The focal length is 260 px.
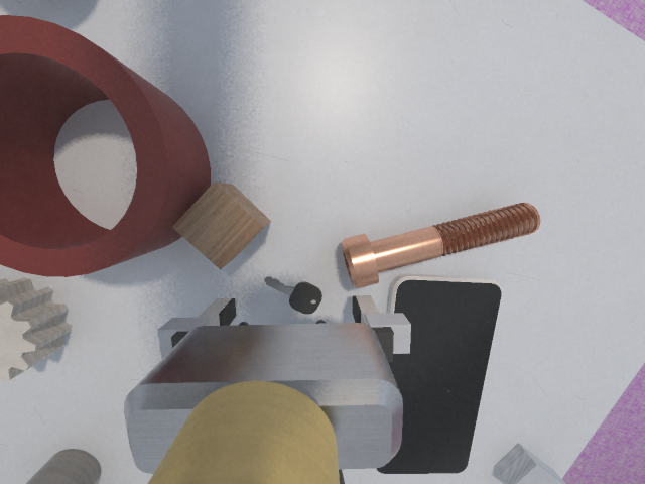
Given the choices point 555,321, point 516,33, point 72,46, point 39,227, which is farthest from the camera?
point 555,321

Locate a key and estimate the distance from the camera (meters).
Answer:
(298,294), 0.168 meters

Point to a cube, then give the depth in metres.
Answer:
(221, 223), 0.128 metres

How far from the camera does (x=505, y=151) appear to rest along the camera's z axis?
0.529 ft

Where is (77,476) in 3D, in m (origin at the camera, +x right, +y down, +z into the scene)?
(-0.164, 0.156, 0.171)

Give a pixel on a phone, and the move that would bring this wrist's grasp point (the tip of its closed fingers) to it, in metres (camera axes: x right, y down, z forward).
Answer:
(441,368), offset (0.101, 0.048, 0.017)

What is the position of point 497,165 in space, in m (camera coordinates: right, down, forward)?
(0.111, -0.048, 0.163)

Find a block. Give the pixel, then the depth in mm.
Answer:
(525, 468), 190 mm

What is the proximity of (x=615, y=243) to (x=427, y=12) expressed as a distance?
7.72 inches

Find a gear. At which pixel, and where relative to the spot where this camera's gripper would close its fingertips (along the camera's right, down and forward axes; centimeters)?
[28, 326], offset (-14.5, 0.6, -1.9)

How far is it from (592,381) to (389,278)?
0.601 ft

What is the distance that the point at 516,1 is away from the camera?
0.480 feet

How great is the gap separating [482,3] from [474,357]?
0.716ft

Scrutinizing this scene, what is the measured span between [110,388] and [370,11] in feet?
0.947

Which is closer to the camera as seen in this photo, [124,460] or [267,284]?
[267,284]

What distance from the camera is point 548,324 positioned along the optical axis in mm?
185

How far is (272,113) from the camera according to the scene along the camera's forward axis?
15.0 cm

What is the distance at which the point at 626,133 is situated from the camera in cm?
16.3

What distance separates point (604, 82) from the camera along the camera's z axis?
15.7 cm

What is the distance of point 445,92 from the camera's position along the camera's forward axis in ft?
0.502

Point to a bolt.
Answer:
(434, 241)

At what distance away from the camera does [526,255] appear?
0.175 meters

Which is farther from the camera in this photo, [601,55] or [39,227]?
[601,55]
